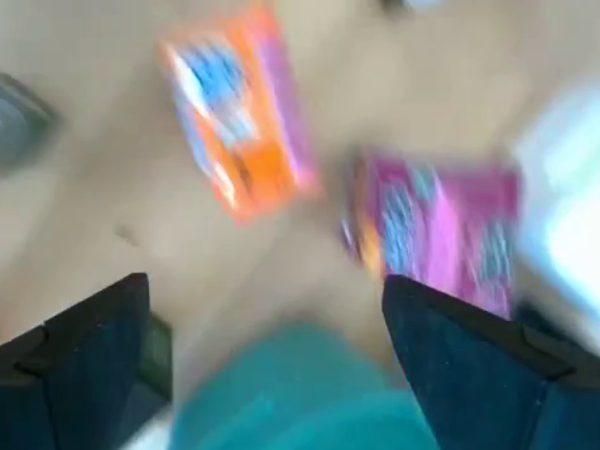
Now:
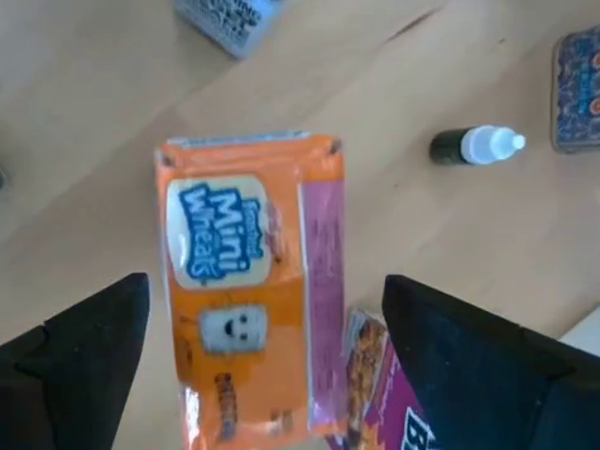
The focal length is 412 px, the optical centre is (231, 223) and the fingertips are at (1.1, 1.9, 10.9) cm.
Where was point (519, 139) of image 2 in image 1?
out of view
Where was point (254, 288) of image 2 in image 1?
[243, 106]
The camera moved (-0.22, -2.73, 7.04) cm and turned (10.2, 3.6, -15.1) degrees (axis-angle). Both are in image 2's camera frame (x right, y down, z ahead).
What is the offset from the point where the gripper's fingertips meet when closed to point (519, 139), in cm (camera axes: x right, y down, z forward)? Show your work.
Match in image 1: out of view, so can't triangulate
Estimated depth ≈ 17.7 cm
Right of the camera ≈ 12.6 cm
Down from the camera ≈ -3.7 cm
From the fingertips = (right, down, depth) − fingertips = (12.6, -3.7, 17.7) − (1.1, 1.9, 10.9) = (11.5, -5.6, 6.8) cm
Between the fingers? no
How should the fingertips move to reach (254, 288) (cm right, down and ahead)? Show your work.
Match in image 1: (243, 106)
Lens distortion: small
With the camera's turn undone = (243, 106) rotated by (-10.2, -3.6, 15.1) degrees = (237, 185)
Parallax in y = 185 − 288 = -103 px
Pixels from centre = 185 − 223 = -38 px
Depth = (focal length × move down − pixels from centre × move ahead) ÷ parallax = (412 × (-2.73) − (-38) × 7.04) ÷ (-103) = (-1124.76 − (-267.52)) ÷ (-103) = -857.24 ÷ (-103) = 8.3 cm
Right of the camera = (x − centre x) × depth ÷ focal length = (254 − 231) × 8.3 ÷ 412 = 0.5 cm
Down from the camera = (y − centre y) × depth ÷ focal length = (288 − 223) × 8.3 ÷ 412 = 1.3 cm
From the fingertips = (right, down, depth) − fingertips = (0.5, 1.3, 8.3) − (1.1, 1.9, 10.9) = (-0.6, -0.6, -2.6) cm
Between the fingers? maybe
